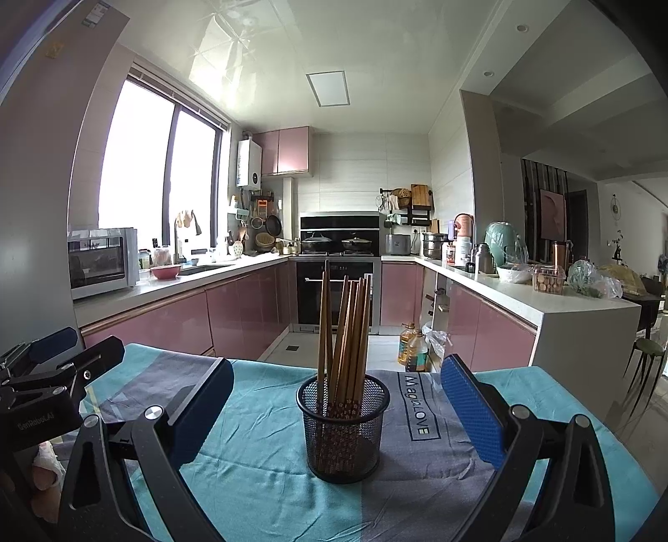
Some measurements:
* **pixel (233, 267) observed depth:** 1.54m
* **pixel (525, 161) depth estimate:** 2.55m
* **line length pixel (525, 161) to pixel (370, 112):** 2.35m
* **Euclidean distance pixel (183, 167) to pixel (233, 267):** 1.13m
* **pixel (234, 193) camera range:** 2.39m
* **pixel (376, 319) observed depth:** 2.54m
